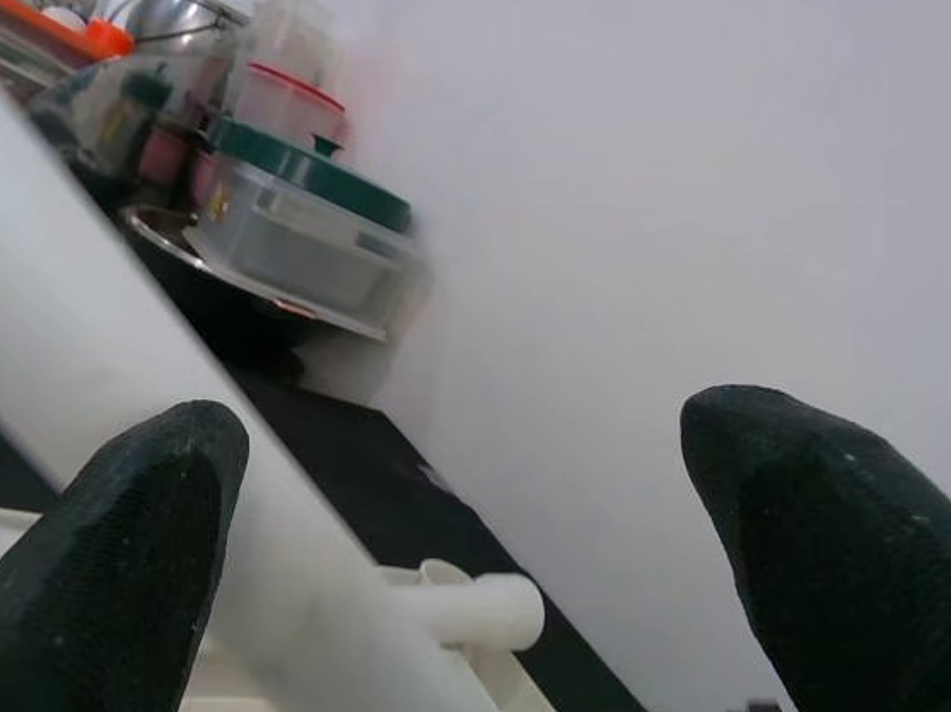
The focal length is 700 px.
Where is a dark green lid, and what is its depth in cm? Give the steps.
Location: (301, 168)
Opposite edges: (217, 129), (411, 217)
Size in pixels = sqrt((411 - 217)**2 + (217 - 129)**2) = 213 px
True size ~ 30.8 cm
Depth = focal length * true size / size in pixels = 700 * 30.8 / 213 = 101.2 cm
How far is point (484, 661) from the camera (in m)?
0.493
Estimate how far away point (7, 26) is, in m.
1.034
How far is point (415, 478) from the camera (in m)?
0.845
